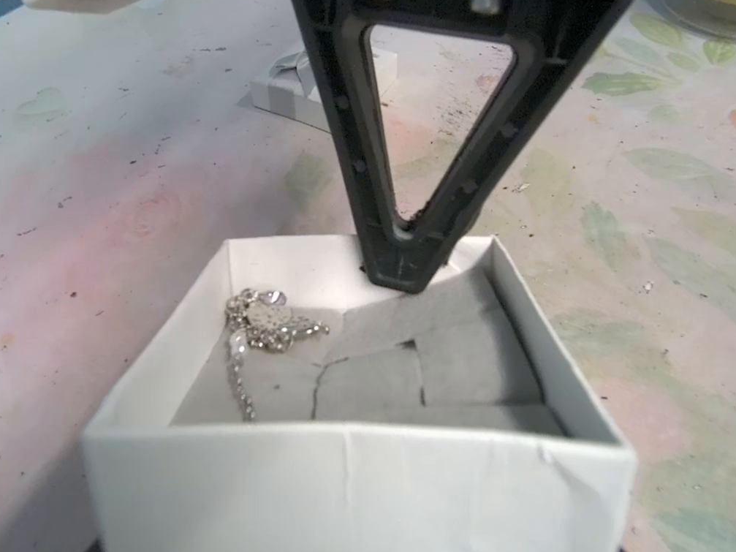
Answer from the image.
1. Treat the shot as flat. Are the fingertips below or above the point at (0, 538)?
Above.
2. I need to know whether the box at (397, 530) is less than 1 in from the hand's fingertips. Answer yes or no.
No.
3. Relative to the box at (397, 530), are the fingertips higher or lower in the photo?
Higher.
